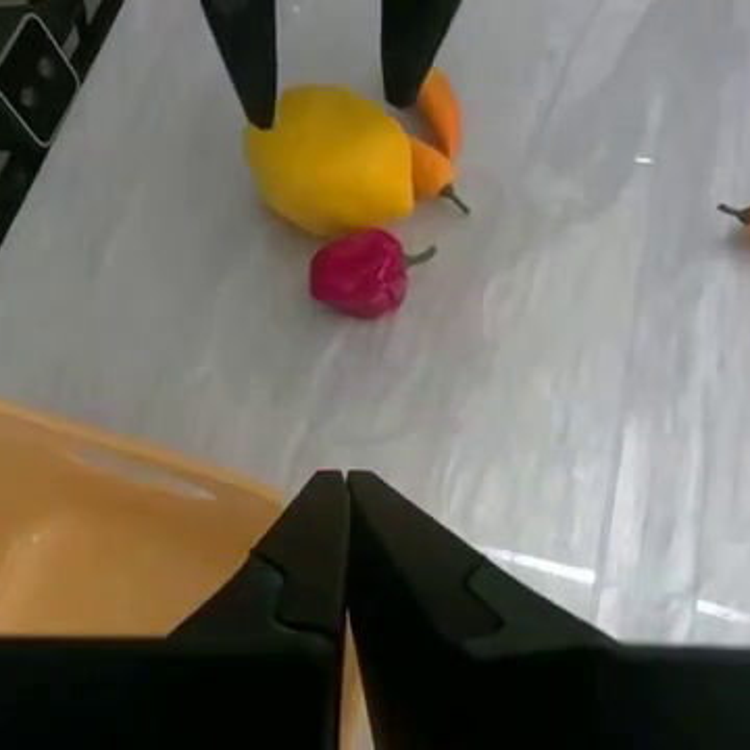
TCP delta to the pale yellow basket at [13, 553]: 10.7 cm to the left / 8.7 cm down / 10.7 cm forward
the fruit at [332, 159] approach depth from the gripper tips: 14.9 cm
